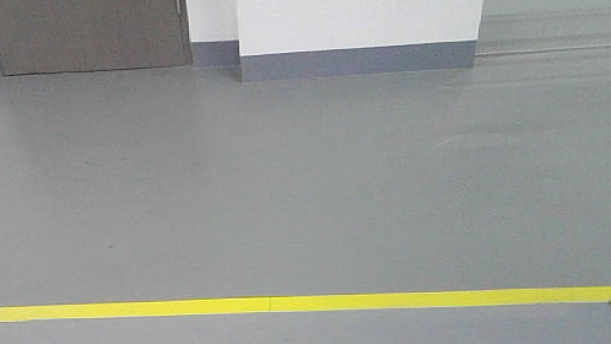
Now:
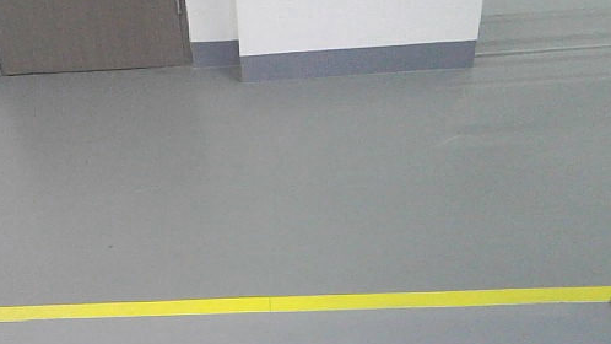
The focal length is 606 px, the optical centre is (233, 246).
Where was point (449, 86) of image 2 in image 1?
[449, 86]
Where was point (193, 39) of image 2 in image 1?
[193, 40]
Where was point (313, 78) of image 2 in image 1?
[313, 78]
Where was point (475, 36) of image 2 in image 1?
[475, 36]
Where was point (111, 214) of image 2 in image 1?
[111, 214]
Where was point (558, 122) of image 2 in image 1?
[559, 122]
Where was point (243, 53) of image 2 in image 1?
[243, 53]
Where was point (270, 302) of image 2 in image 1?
[270, 302]
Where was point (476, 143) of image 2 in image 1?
[476, 143]
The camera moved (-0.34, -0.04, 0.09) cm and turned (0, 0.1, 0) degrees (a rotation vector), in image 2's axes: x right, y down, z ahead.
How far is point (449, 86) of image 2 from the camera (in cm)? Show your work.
Same point in image 1: (449, 86)
Lens distortion: small
Corrected for the turn = (449, 86) rotated by (0, -0.1, 0) degrees = (448, 86)
Shift in x = 448 - 449 = -1 px, too small to triangulate
Estimated depth ~ 237.8 cm
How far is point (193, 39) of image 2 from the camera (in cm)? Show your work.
Same point in image 1: (193, 40)
Lens distortion: small
Corrected for the turn = (193, 40) rotated by (0, -0.1, 0) degrees = (192, 40)
Shift in x = 192 - 193 = -1 px, too small to triangulate
Estimated depth ~ 275.0 cm
